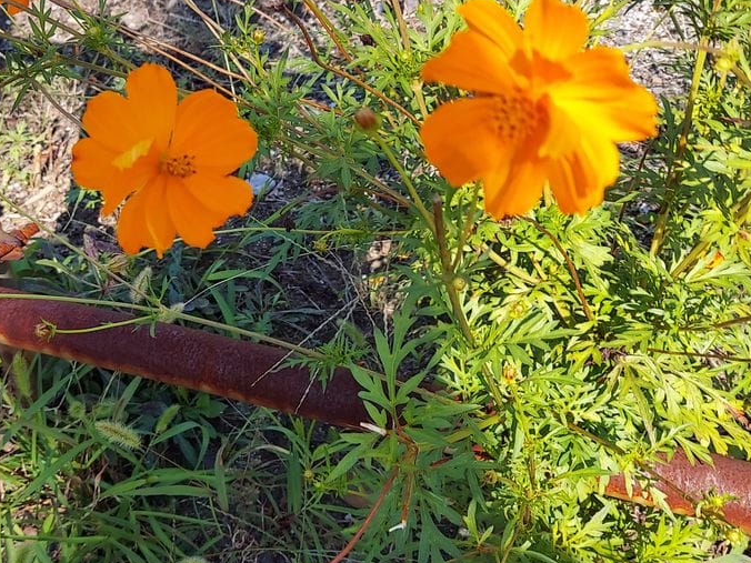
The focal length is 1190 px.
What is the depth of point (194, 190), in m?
0.39
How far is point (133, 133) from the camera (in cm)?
39.2
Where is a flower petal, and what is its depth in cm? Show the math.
Position in the image: (473, 64)
Endpoints: (428, 60), (511, 67)
Size in pixels = √((511 - 428)² + (67 - 60)²) = 83 px
Actual size ≈ 2.3 cm
Distance from the camera = focal length × actual size / size in pixels = 1190 × 2.3 / 83 = 33.0 cm
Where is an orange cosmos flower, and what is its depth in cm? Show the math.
Position in the image: (533, 107)
Endpoints: (434, 57), (618, 152)
Size in pixels = √((618 - 434)² + (152 - 57)²) = 207 px
Actual size ≈ 5.6 cm
Distance from the camera = focal length × actual size / size in pixels = 1190 × 5.6 / 207 = 32.2 cm
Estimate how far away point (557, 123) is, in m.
0.32
